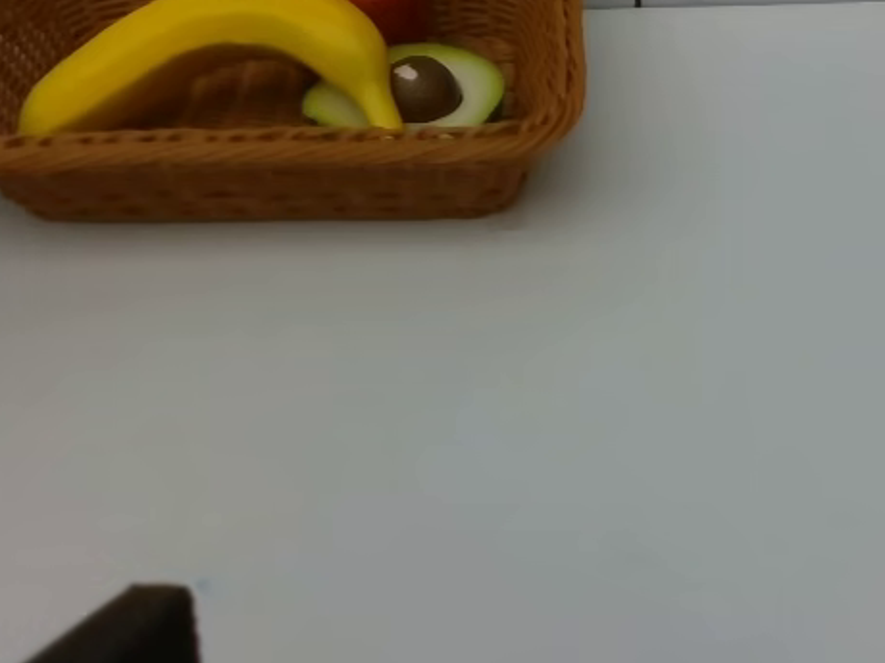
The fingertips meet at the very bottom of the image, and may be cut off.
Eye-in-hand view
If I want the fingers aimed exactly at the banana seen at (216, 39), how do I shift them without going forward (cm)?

Correction is 15.6 centimeters to the left and 0.5 centimeters up.

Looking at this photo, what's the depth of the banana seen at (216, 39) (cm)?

Estimated at 49.6 centimeters.

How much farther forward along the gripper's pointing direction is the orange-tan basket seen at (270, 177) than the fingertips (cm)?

Close to 36.9 centimeters.

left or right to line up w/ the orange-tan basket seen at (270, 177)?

Left, no doubt.

